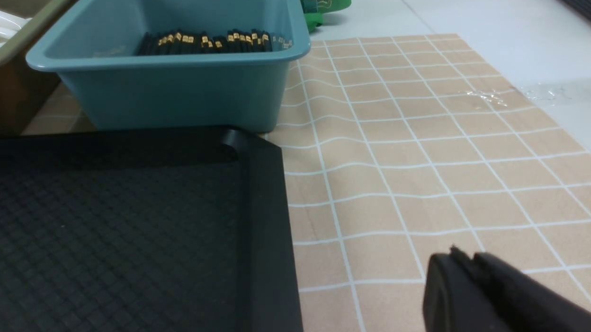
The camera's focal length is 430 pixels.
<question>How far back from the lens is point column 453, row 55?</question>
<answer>22.1 in</answer>
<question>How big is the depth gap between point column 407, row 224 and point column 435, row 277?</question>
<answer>8.3 in</answer>
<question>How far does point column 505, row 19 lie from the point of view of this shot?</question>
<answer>26.2 in</answer>
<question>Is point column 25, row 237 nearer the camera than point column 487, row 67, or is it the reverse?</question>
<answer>point column 25, row 237</answer>
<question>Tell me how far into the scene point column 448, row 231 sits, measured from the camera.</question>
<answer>12.2 in</answer>
